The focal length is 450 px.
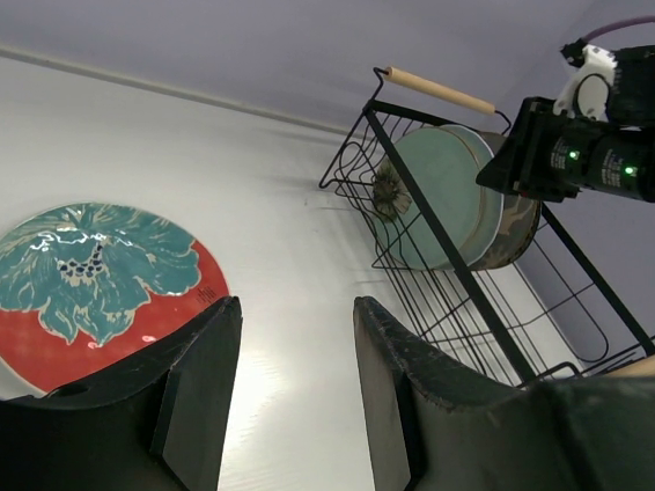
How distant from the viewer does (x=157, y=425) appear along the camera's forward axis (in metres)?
0.070

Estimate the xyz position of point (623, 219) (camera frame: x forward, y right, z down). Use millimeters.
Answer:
(798, 514, -45)

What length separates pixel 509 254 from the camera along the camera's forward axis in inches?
22.99

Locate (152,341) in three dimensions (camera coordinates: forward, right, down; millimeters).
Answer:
(399, -157, 86)

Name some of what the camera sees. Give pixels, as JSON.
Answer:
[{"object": "matching purple lead", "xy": [637, 21]}]

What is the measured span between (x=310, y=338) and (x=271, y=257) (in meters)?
0.114

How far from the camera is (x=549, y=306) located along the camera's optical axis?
0.890 metres

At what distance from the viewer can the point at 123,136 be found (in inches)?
21.89

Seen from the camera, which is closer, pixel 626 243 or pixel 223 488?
pixel 223 488

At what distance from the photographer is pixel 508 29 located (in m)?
0.829

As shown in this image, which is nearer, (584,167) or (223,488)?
(223,488)

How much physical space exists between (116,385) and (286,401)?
389 millimetres

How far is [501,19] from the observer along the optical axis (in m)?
0.804

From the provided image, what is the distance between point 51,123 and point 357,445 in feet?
1.611

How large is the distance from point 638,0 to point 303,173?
646 millimetres

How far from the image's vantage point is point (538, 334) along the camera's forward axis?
0.780m

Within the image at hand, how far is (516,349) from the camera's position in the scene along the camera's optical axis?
43.8cm

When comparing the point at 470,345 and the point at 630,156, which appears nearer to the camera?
the point at 630,156
